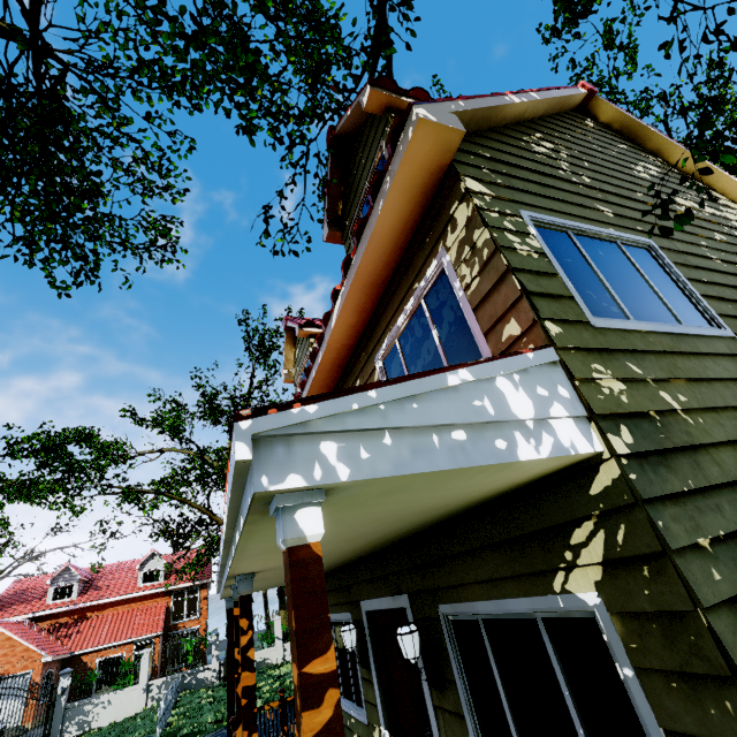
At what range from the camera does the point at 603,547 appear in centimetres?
214

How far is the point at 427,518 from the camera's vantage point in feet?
10.3

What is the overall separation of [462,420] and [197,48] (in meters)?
6.52

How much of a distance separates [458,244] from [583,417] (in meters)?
1.95

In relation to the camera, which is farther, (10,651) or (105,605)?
(105,605)

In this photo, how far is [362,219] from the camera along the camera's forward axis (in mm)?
4230

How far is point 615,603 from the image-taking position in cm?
208

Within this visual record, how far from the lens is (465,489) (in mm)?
2305

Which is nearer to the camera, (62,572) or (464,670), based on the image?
(464,670)

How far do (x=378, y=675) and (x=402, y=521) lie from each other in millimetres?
3713

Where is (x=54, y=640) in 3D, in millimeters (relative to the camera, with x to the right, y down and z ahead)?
(-21781, 18904, 25578)

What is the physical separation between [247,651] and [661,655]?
139 inches

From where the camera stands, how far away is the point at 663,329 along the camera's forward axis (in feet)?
10.2

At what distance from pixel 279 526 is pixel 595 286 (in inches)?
129

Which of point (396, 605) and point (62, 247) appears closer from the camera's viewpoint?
point (396, 605)

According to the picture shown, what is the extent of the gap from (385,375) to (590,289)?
8.43 feet

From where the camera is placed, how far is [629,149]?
249 inches

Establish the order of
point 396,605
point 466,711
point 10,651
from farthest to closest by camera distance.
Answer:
1. point 10,651
2. point 396,605
3. point 466,711

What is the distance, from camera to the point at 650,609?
191cm

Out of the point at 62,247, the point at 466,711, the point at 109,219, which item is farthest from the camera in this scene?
the point at 109,219

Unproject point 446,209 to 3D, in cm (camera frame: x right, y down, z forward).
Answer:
(77, -157, 363)

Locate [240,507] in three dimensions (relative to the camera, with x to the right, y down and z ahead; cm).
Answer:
(-70, 75, 200)

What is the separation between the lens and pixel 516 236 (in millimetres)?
3170
